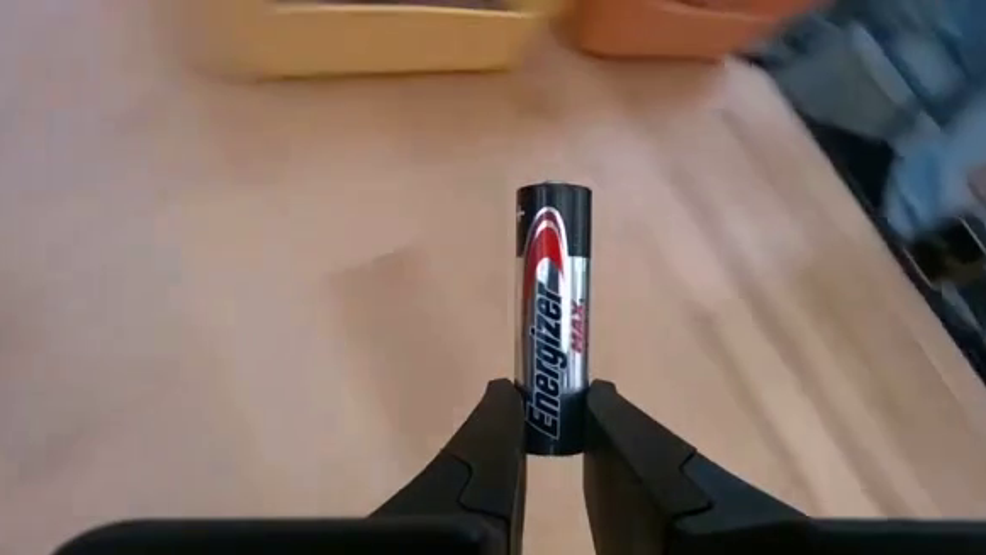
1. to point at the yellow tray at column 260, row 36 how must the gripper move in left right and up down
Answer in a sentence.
Lining up the fingers on the yellow tray means moving them 121 mm to the left and 87 mm up.
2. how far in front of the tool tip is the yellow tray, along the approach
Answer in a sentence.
Looking down the gripper's axis, the fingertips are behind the yellow tray by 169 mm.
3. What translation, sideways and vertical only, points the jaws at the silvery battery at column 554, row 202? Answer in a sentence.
You point straight at the silvery battery after moving 3 mm to the left and 40 mm up.
